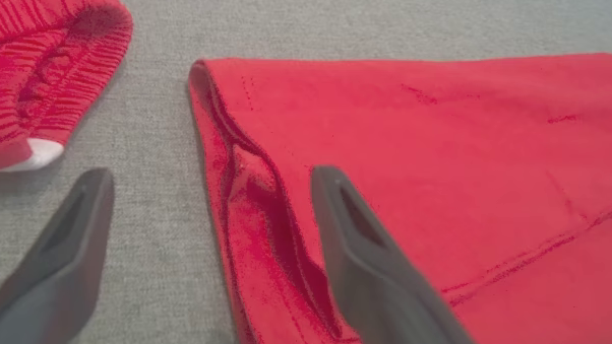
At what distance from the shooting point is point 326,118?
8.25 inches

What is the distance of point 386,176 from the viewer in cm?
21.2

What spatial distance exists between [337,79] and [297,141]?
43 mm

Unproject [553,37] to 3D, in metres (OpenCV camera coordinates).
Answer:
(0.155, -0.086, 0.339)

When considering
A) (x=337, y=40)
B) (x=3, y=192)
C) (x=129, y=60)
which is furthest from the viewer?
(x=337, y=40)

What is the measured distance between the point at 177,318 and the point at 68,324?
0.07 m

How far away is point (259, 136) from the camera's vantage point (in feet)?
0.56

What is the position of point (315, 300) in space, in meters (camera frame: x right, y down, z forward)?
(0.002, 0.039, 0.154)

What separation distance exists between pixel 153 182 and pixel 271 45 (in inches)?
3.85

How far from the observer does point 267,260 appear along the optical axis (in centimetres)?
15.8

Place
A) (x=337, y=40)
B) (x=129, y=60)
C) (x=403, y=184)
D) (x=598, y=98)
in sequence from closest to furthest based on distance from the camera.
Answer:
(x=129, y=60), (x=403, y=184), (x=337, y=40), (x=598, y=98)

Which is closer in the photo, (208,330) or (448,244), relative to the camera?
(208,330)

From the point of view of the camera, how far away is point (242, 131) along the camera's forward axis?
17.0 centimetres

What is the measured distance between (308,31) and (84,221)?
18.6 centimetres

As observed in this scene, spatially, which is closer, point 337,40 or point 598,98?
point 337,40

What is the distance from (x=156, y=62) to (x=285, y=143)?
0.07m

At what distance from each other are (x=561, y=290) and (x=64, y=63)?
0.703 ft

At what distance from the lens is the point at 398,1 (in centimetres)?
29.9

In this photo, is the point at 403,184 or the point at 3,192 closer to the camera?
the point at 3,192

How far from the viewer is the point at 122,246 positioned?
150 millimetres

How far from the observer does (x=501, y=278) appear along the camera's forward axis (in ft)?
0.68

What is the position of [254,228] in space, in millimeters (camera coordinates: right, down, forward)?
(-17, 18, 162)

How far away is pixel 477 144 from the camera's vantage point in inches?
9.75
